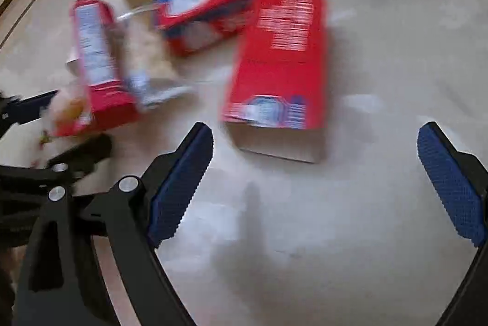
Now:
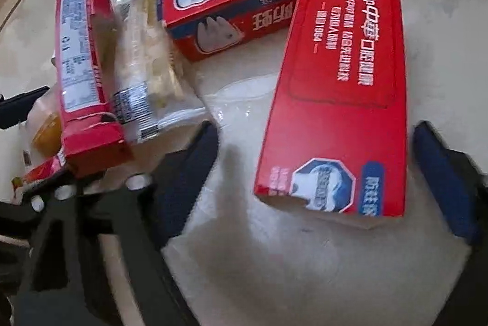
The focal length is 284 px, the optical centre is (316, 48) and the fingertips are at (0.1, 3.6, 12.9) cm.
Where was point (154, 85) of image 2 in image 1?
[153, 72]
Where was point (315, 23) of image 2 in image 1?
[264, 17]
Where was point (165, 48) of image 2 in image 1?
[160, 47]
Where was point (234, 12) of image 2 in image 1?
[211, 18]
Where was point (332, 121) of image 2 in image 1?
[271, 73]
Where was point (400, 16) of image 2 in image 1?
[325, 7]
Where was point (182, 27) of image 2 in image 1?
[173, 30]
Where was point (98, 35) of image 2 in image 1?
[109, 38]
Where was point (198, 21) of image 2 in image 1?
[184, 26]
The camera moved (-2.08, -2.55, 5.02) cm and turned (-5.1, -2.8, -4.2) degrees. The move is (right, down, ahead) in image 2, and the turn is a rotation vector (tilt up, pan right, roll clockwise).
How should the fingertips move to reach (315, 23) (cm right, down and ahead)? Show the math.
In image 1: (264, 17)
Lens distortion: small
With the camera's turn undone = (264, 17) rotated by (5.1, 2.8, 4.2) degrees = (281, -12)
Shift in y = -12 - 23 = -35 px
Pixels from centre = -12 - 48 = -60 px
Depth = (focal length * move down - pixels from centre * move ahead) / shift = (284 * (-2.55) - (-60) * 5.02) / (-35) = (-724.2 - (-301.2)) / (-35) = -423 / (-35) = 12.1 cm
Right of the camera = (x - centre x) * depth / focal length = (315 - 316) * 12.1 / 284 = 0.0 cm
Down from the camera = (y - centre y) * depth / focal length = (23 - 48) * 12.1 / 284 = -1.1 cm
From the fingertips = (right, down, depth) - fingertips = (0.0, -1.1, 12.1) - (0.1, 3.6, 12.9) = (-0.1, -4.7, -0.8) cm
Between the fingers? no
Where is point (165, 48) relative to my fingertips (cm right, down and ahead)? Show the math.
In image 1: (160, 47)
Lens distortion: noticeable, but triangulation still works here
With the camera's turn undone = (160, 47) rotated by (5.1, 2.8, 4.2) degrees = (178, 11)
Shift in y = 11 - 48 = -37 px
Pixels from centre = 11 - 48 = -37 px
Depth = (focal length * move down - pixels from centre * move ahead) / shift = (284 * (-2.55) - (-37) * 5.02) / (-37) = (-724.2 - (-185.74)) / (-37) = -538.46 / (-37) = 14.6 cm
Right of the camera ≈ -8.7 cm
Down from the camera ≈ 0.0 cm
From the fingertips = (right, down, depth) - fingertips = (-8.7, 0.0, 14.6) - (0.1, 3.6, 12.9) = (-8.8, -3.6, 1.7) cm
Between the fingers? no
